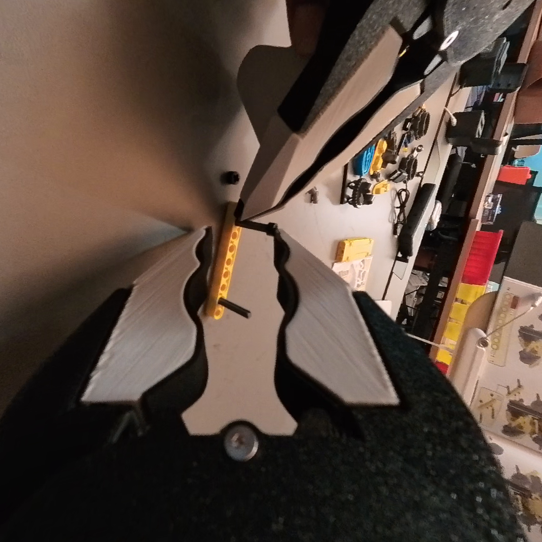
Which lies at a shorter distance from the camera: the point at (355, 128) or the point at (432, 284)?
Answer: The point at (355, 128).
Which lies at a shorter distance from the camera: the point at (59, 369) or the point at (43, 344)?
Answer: The point at (59, 369).
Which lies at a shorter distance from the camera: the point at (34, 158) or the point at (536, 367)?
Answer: The point at (34, 158).
